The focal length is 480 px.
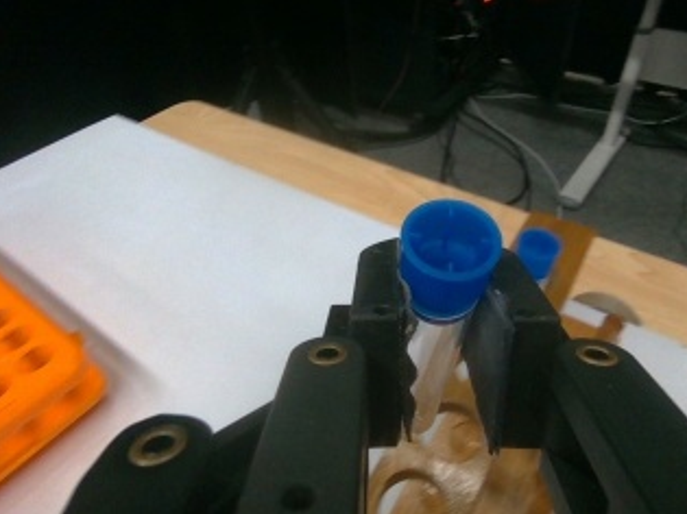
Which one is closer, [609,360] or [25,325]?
[609,360]

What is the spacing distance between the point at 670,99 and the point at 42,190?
6.719 feet

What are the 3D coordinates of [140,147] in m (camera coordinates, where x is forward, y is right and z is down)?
(0.512, -0.208, -0.114)

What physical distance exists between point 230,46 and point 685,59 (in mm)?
1343

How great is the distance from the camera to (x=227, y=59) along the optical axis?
151.5 cm

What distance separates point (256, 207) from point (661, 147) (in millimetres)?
1628

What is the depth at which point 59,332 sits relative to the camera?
27.1 cm

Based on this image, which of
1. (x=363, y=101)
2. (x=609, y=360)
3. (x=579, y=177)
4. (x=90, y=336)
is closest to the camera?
(x=609, y=360)

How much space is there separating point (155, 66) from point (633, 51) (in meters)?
1.33

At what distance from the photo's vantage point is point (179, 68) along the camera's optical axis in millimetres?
1377

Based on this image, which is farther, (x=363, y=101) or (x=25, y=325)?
(x=363, y=101)

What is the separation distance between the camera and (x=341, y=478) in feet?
0.14

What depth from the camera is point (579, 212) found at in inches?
52.01

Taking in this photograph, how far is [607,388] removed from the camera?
60 millimetres

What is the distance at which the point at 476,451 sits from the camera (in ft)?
0.53

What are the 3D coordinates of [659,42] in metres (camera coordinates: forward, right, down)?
(1.259, 0.900, -0.613)

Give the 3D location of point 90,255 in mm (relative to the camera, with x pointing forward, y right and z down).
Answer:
(392, -198, -1)

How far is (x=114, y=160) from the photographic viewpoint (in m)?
0.50

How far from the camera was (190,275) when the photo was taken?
36.4cm

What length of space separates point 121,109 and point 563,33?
1254 mm

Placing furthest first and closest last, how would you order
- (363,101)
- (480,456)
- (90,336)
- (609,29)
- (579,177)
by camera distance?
1. (609,29)
2. (363,101)
3. (579,177)
4. (90,336)
5. (480,456)

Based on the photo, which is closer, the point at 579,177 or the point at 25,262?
the point at 25,262

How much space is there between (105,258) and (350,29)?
122.1 centimetres
